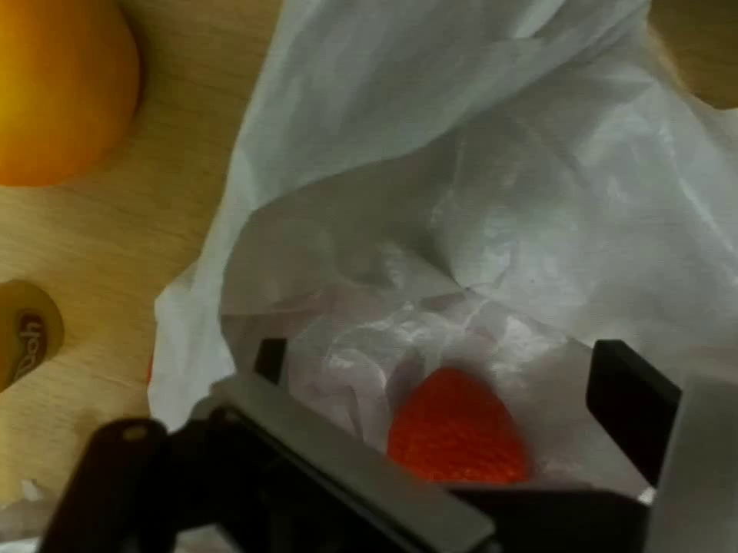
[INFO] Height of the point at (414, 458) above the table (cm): 3.1
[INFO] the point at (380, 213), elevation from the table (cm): 1.5
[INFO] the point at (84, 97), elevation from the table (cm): 3.8
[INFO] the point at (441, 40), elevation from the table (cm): 6.5
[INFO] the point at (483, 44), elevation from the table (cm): 5.9
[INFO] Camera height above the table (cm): 19.9
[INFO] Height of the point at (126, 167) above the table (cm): 0.0
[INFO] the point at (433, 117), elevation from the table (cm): 6.3
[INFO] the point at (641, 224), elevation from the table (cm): 2.4
